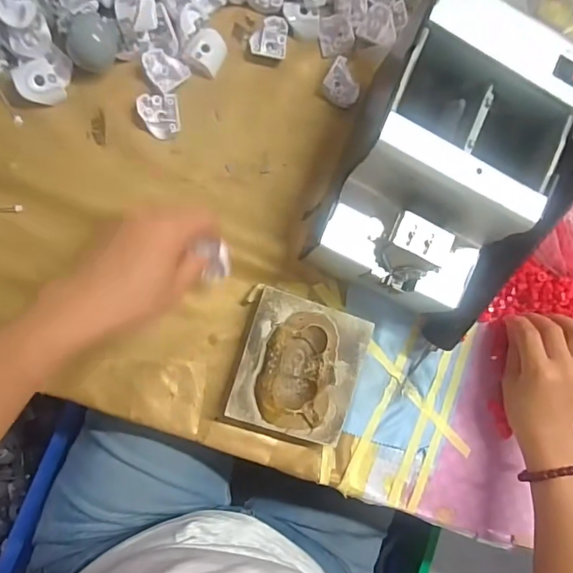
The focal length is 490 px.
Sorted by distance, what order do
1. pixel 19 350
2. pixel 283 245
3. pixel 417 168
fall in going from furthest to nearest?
pixel 283 245, pixel 417 168, pixel 19 350

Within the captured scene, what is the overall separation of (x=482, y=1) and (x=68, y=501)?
1.750 ft

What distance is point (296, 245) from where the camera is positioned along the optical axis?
1.471 feet

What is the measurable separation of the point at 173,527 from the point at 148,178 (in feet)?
1.000

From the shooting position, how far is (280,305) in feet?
1.378

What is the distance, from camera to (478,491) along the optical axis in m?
0.458

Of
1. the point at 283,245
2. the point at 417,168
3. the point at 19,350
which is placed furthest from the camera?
the point at 283,245

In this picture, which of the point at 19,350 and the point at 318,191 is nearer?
the point at 19,350

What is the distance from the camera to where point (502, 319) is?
0.472 metres

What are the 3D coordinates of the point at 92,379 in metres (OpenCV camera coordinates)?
(-0.163, 0.082, 0.410)

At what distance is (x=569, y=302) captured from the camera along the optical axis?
0.476m

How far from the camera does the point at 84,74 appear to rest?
0.437 metres

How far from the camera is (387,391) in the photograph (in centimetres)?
45.0

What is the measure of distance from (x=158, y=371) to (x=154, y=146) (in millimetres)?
190

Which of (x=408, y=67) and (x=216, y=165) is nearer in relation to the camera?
(x=408, y=67)

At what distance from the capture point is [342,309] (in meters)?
0.449

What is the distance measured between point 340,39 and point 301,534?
1.653 ft

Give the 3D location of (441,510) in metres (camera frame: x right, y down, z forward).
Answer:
(0.154, 0.223, 0.449)

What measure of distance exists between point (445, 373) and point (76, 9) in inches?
16.96

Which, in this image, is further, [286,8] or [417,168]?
[286,8]

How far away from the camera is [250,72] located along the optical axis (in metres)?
0.467

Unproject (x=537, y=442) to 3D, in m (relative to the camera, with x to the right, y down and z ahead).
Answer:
(0.223, 0.139, 0.407)

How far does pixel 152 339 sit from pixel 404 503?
0.283 metres
